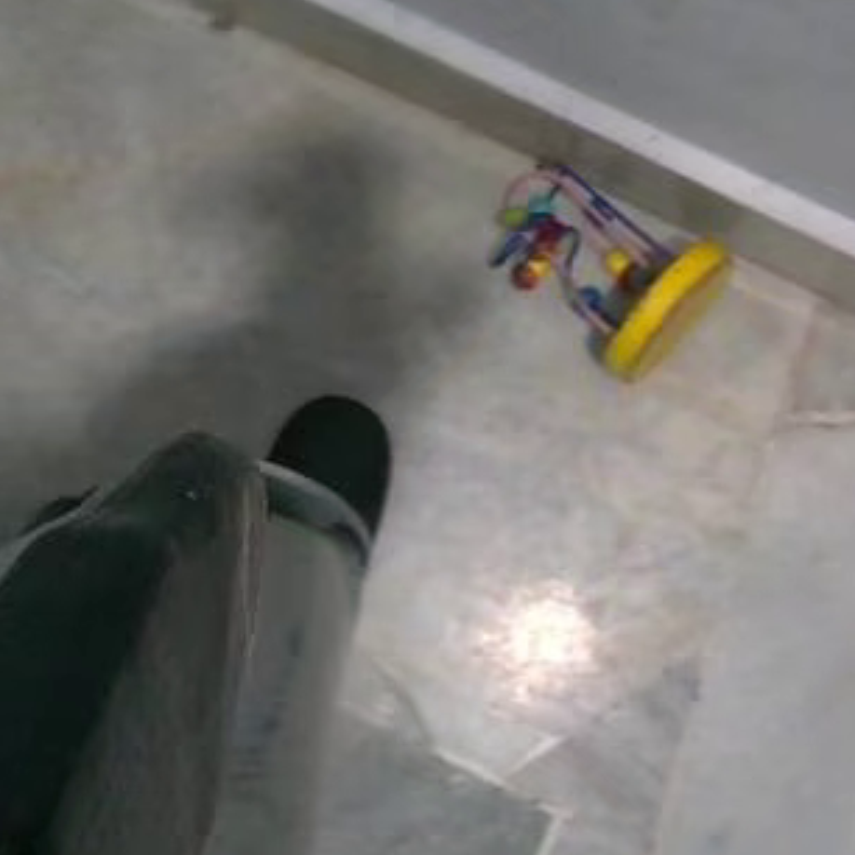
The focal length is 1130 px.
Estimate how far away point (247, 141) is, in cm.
63.4
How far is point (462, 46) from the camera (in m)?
0.53
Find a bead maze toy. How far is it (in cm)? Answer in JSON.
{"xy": [655, 294], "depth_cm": 55.9}
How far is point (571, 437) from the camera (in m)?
0.63
